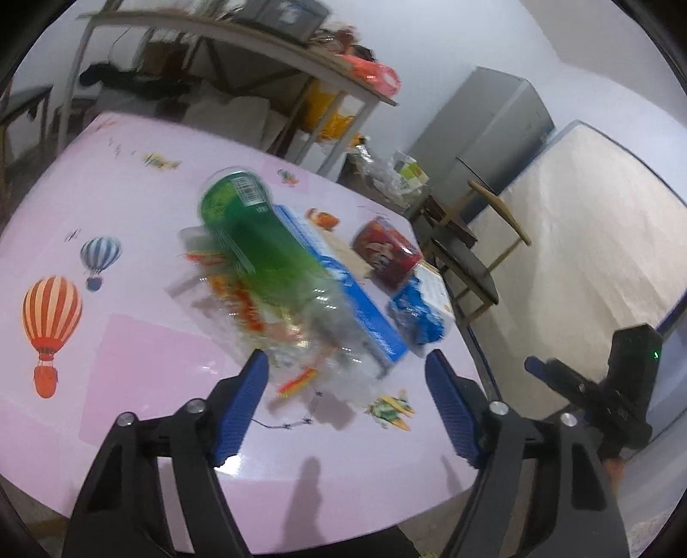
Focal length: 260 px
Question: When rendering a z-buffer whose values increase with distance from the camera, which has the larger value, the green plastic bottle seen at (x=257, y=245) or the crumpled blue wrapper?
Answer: The crumpled blue wrapper.

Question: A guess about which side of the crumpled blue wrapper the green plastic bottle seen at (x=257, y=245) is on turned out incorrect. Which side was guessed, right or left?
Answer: Right.

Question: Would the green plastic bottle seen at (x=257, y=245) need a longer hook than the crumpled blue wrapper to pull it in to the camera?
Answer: No.

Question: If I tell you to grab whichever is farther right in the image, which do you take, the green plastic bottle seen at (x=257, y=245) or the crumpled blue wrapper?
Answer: The crumpled blue wrapper.

